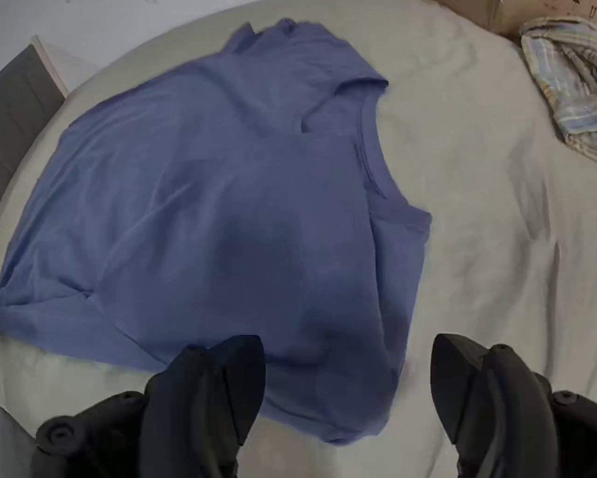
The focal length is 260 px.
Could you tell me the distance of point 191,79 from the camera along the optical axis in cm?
33.4

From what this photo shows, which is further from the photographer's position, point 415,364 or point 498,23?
point 498,23

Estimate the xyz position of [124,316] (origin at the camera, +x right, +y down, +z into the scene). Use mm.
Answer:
(-126, 54, 160)

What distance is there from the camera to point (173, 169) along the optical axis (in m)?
0.228

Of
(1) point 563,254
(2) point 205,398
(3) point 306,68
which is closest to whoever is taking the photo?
(2) point 205,398

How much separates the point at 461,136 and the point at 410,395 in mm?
214

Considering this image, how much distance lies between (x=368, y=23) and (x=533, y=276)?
49.5cm

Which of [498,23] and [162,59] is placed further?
[162,59]

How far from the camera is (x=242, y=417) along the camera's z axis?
3.43 inches

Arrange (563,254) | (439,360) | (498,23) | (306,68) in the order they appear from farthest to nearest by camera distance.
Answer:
1. (498,23)
2. (306,68)
3. (563,254)
4. (439,360)

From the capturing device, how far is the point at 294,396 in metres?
0.121

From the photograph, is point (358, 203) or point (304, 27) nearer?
point (358, 203)

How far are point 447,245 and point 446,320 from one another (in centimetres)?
5.0

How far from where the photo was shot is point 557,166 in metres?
0.157

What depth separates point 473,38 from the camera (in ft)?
0.983

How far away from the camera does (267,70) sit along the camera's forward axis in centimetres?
29.2

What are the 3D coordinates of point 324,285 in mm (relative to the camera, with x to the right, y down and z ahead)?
(14, 26, 145)

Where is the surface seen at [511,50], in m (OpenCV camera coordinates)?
(0.352, -0.333, 0.271)

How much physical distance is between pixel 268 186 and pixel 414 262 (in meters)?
0.112

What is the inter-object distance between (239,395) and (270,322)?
0.057 metres

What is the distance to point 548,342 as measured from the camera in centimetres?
10.4

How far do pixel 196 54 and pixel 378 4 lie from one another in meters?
0.429

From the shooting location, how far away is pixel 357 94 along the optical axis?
24.4 cm
